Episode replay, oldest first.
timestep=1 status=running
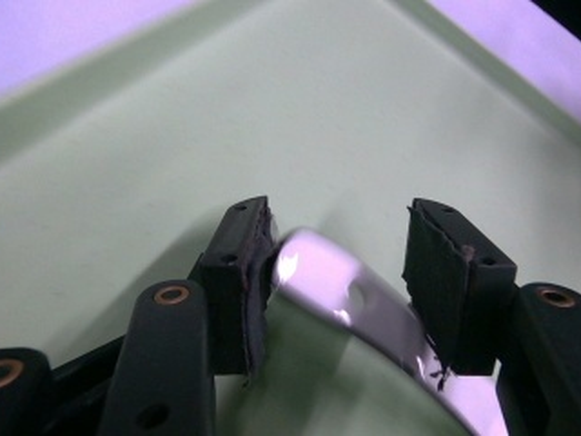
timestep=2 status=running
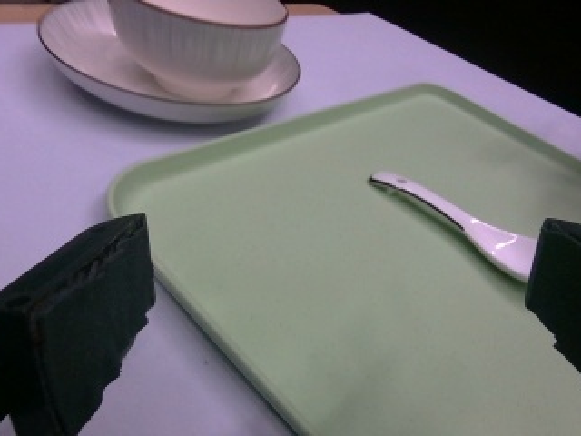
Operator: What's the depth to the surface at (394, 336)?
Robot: Its depth is about 175mm.
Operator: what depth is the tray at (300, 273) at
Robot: That's 189mm.
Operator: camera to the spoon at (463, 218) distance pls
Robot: Close to 238mm.
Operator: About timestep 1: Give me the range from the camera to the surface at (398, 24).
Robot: I'd estimate 222mm.
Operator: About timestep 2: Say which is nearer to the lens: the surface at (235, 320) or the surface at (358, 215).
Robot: The surface at (235, 320) is closer to the camera.
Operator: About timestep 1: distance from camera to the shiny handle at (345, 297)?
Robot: About 90mm from the camera.
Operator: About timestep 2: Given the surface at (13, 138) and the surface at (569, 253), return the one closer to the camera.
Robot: I'd say the surface at (569, 253).
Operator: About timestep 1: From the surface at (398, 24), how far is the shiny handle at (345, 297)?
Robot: About 190mm.
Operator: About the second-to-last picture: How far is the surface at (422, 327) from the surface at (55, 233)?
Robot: I'd say 88mm.
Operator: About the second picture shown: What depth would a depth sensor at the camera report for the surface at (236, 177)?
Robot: I'd say 232mm.
